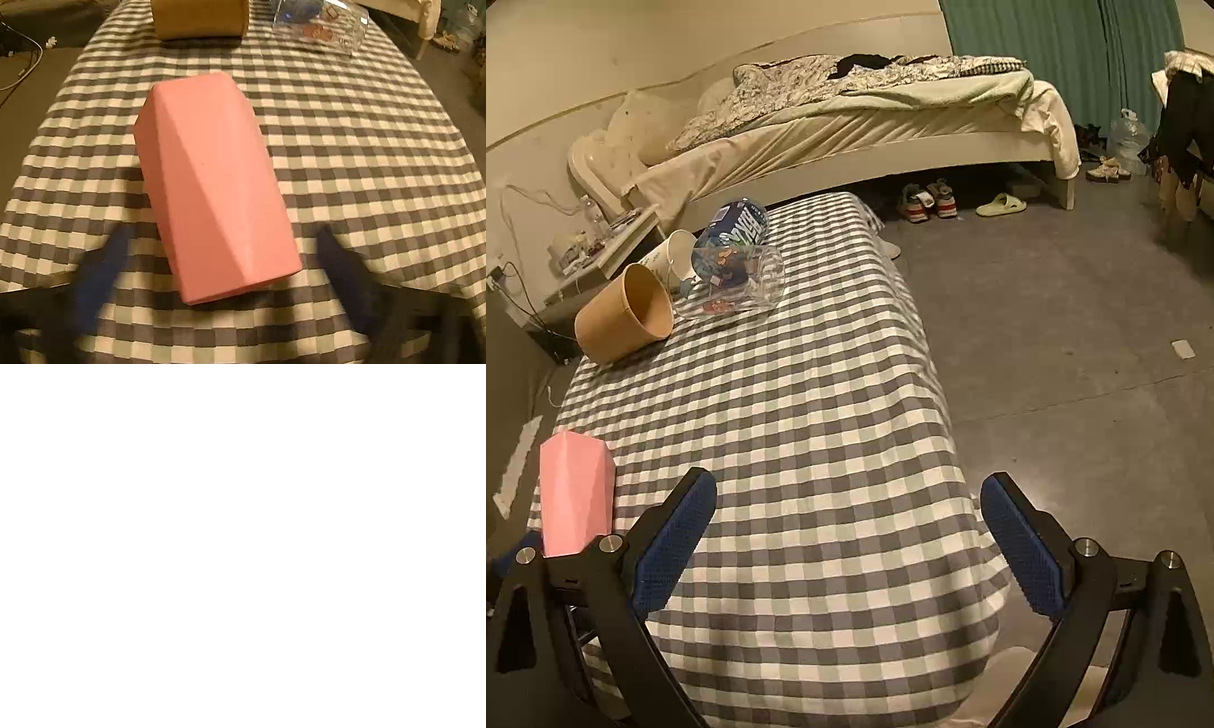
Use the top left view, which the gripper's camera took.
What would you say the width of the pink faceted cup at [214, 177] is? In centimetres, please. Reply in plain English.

The real width of the pink faceted cup at [214, 177] is roughly 5.4 cm.

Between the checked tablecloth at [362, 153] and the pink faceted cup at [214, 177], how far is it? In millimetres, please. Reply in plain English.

Measured point to point, the pink faceted cup at [214, 177] and the checked tablecloth at [362, 153] are 130 mm apart.

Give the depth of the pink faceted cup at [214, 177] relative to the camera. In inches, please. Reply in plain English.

Relative to the camera, the pink faceted cup at [214, 177] sits at a depth of 4.1 in.

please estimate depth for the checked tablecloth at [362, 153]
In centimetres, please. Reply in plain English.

Seen from the camera, the checked tablecloth at [362, 153] lies at a depth of 17.8 cm.

